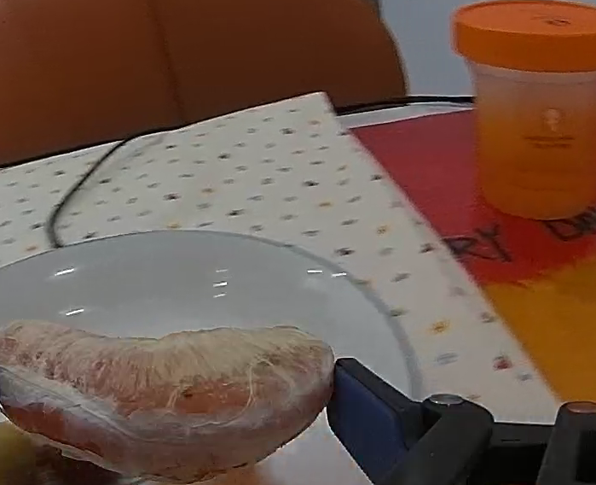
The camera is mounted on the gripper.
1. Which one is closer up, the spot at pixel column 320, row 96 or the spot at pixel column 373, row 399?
spot at pixel column 373, row 399
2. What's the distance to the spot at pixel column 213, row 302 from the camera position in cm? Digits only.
26.4
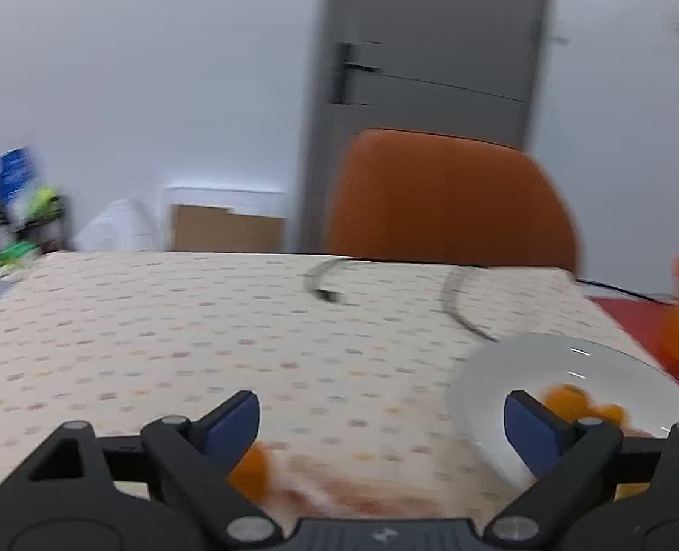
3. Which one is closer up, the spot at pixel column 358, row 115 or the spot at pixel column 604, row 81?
spot at pixel column 604, row 81
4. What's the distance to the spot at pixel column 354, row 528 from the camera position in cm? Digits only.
5.9
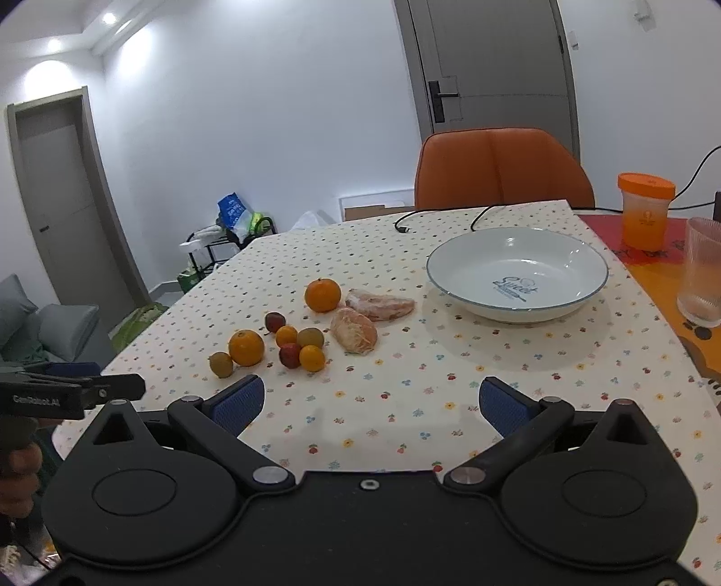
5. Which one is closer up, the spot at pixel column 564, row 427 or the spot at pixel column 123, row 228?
spot at pixel column 564, row 427
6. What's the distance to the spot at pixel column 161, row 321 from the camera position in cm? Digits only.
47.0
